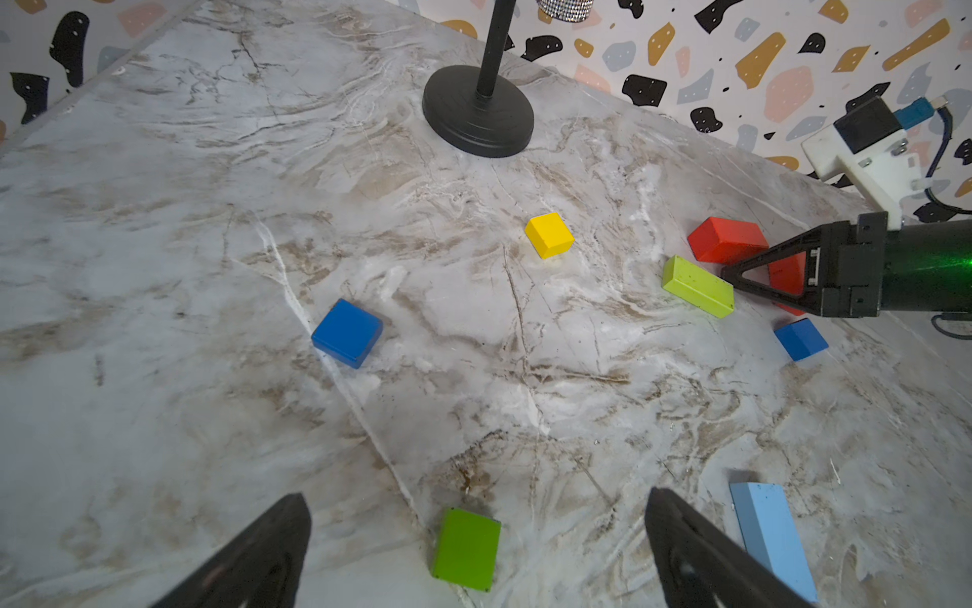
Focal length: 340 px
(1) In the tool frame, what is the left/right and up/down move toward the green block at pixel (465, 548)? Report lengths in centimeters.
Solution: left 0.6 cm / down 8.6 cm
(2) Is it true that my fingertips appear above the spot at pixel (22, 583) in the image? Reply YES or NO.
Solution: YES
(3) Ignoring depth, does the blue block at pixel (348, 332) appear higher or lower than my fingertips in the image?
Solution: higher
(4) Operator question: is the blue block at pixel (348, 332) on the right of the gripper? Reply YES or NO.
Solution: NO
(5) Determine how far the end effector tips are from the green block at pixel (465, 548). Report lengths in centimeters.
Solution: approximately 9.7 cm
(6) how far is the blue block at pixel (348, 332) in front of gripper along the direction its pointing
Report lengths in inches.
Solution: approximately 4.7 in
